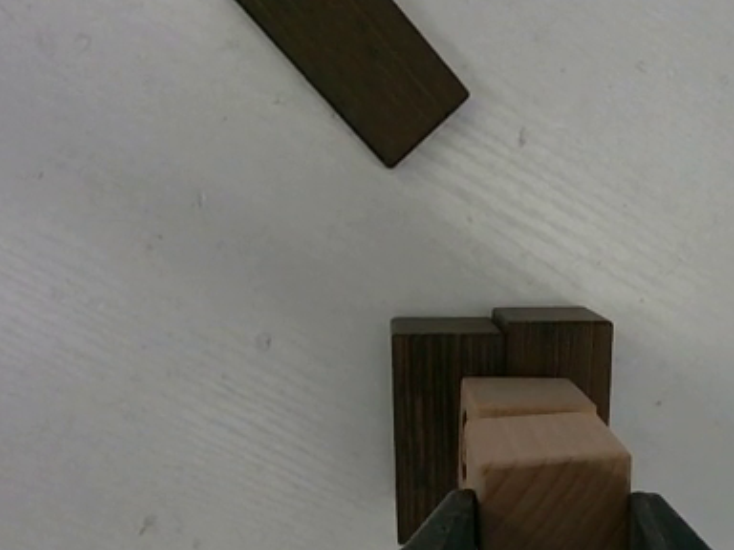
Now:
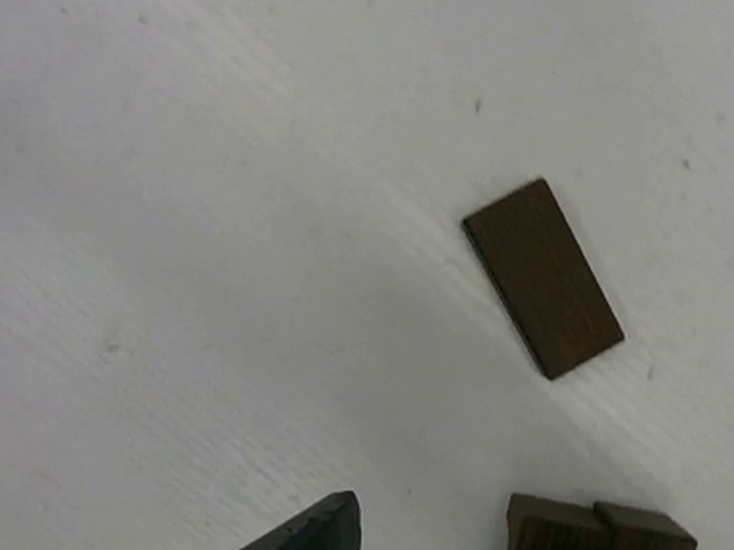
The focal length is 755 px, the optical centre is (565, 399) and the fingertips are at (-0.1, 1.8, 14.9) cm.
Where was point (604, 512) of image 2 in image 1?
[500, 316]
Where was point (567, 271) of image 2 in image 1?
[370, 18]
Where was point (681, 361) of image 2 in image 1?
[555, 115]
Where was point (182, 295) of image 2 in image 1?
out of view
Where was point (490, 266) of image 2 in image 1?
[270, 33]
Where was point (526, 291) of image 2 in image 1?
[325, 55]
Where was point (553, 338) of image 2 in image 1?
[377, 112]
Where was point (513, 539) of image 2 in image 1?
[393, 369]
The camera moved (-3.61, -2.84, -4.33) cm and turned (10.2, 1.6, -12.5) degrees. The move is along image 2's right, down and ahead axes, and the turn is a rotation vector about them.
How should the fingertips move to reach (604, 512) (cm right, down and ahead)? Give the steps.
Same point in image 1: (500, 316)
Lens distortion: small
With the camera's turn undone = (500, 316) rotated by (-10.2, -1.6, 12.5) degrees = (484, 435)
Shift in x = 484 - 604 = -120 px
Pixels from centre = 484 - 565 = -81 px
Depth = (focal length * move right - pixels from centre * move ahead) / shift = (755 * (-3.61) - (-81) * (-4.33)) / (-120) = (-2725.55 - 350.73) / (-120) = -3076.28 / (-120) = 25.6 cm
Right of the camera = (x - centre x) * depth / focal length = (604 - 565) * 25.6 / 755 = 1.3 cm
Down from the camera = (y - centre y) * depth / focal length = (512 - 399) * 25.6 / 755 = 3.8 cm
Offset = (right, down, depth) - fingertips = (1.3, 3.8, 25.6) - (-0.1, 1.8, 14.9) = (1.4, 2.0, 10.7) cm
If I closed now, would that point be between the fingertips? no
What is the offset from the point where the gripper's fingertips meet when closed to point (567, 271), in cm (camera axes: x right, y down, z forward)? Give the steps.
Same point in image 1: (370, 18)
Lens distortion: small
With the camera's turn undone = (370, 18) rotated by (-10.2, -1.6, 12.5) degrees = (430, 140)
Shift in x = 430 - 567 = -137 px
Pixels from centre = 430 - 565 = -135 px
Depth = (focal length * move right - pixels from centre * move ahead) / shift = (755 * (-3.61) - (-135) * (-4.33)) / (-137) = (-2725.55 - 584.55) / (-137) = -3310.1 / (-137) = 24.2 cm
Right of the camera = (x - centre x) * depth / focal length = (567 - 565) * 24.2 / 755 = 0.1 cm
Down from the camera = (y - centre y) * depth / focal length = (271 - 399) * 24.2 / 755 = -4.1 cm
Offset = (right, down, depth) - fingertips = (0.1, -4.1, 24.2) - (-0.1, 1.8, 14.9) = (0.2, -5.9, 9.3) cm
If I closed now, would that point be between the fingertips? no
